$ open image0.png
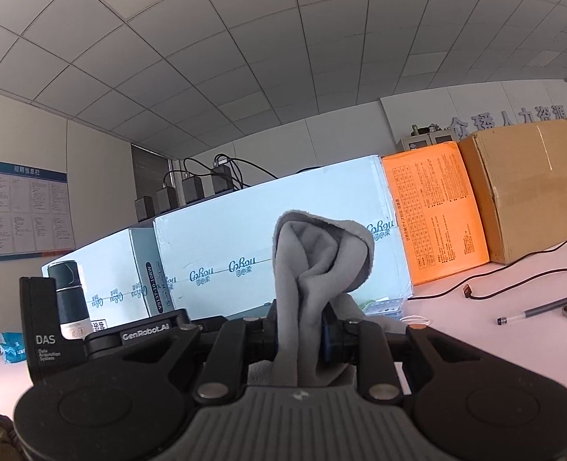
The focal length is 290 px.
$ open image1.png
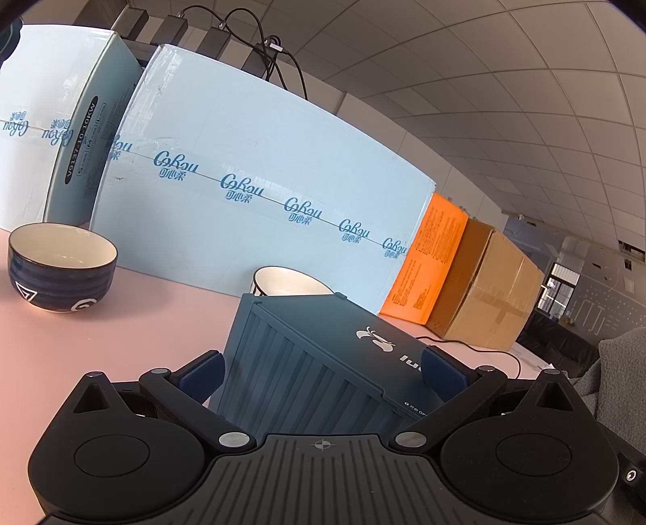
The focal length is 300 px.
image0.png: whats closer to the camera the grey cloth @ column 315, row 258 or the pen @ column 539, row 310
the grey cloth

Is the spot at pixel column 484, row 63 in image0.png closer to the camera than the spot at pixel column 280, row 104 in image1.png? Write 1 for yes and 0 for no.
0

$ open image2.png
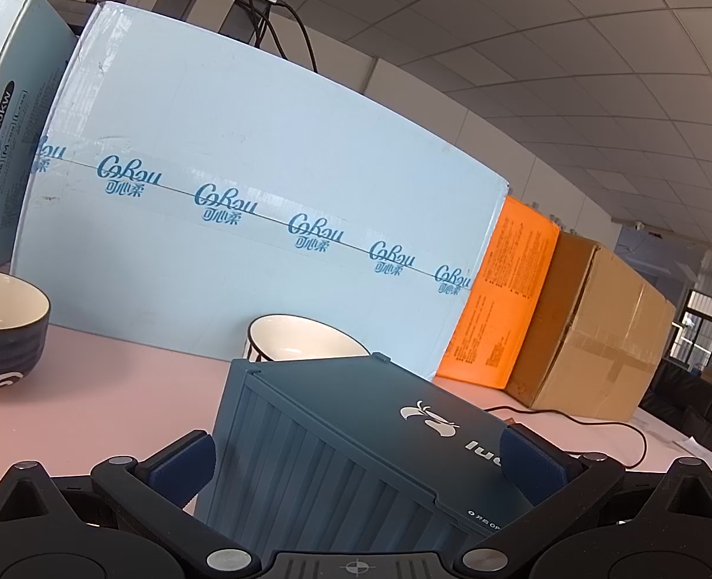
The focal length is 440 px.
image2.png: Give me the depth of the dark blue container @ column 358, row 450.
~132 millimetres

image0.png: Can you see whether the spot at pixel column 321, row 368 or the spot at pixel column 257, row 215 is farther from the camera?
the spot at pixel column 257, row 215

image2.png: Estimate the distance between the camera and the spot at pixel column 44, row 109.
~376 millimetres

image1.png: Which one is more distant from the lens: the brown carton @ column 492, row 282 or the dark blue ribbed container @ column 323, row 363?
the brown carton

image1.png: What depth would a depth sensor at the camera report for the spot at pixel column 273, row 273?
~406 millimetres

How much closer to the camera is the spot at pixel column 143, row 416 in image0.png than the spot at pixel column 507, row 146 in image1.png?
3029 millimetres

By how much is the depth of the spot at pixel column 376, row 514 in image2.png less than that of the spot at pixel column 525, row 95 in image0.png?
3259 millimetres

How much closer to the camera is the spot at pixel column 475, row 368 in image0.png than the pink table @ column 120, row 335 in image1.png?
162 millimetres

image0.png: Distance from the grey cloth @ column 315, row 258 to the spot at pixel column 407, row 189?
~563 millimetres

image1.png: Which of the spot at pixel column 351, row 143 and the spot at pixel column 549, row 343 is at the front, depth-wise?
the spot at pixel column 351, row 143

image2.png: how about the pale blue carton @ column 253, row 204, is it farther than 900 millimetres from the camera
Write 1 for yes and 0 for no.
0

